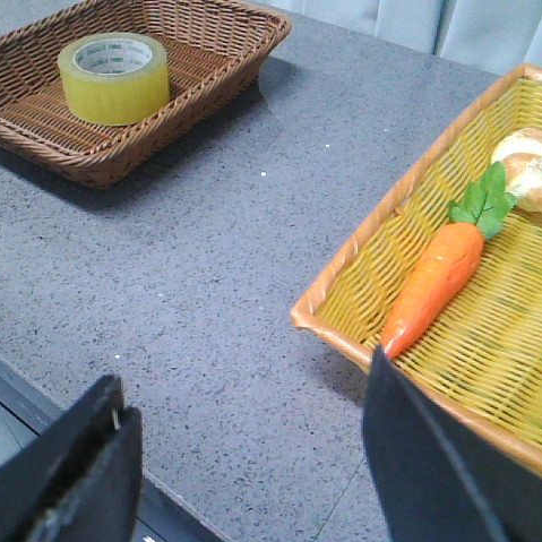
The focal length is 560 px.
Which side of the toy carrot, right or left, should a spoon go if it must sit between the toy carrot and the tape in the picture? left
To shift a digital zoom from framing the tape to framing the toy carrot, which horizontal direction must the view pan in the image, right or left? right
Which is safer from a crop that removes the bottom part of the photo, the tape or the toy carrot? the tape
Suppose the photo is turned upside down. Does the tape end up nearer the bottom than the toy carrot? yes
